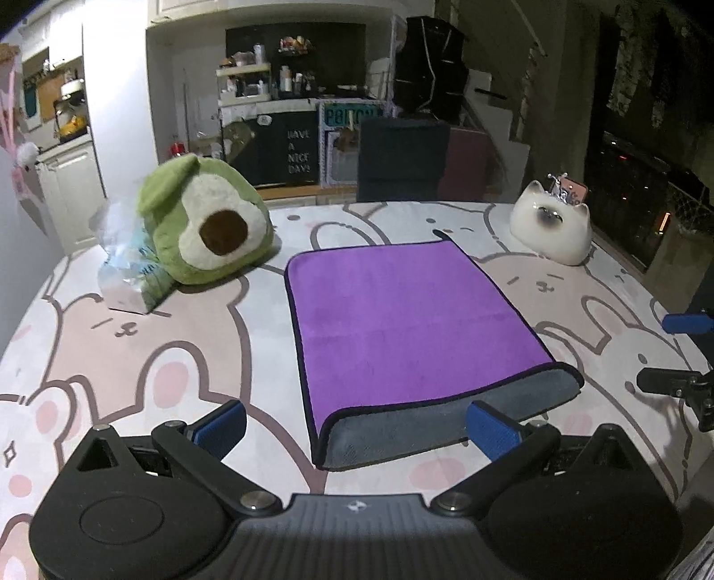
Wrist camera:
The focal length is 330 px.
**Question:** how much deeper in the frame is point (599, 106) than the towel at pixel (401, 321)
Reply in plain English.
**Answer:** 1.439 metres behind.

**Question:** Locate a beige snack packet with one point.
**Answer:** I can't answer that: there isn't a beige snack packet in the photo.

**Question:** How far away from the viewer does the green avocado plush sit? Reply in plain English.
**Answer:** Around 0.392 metres.

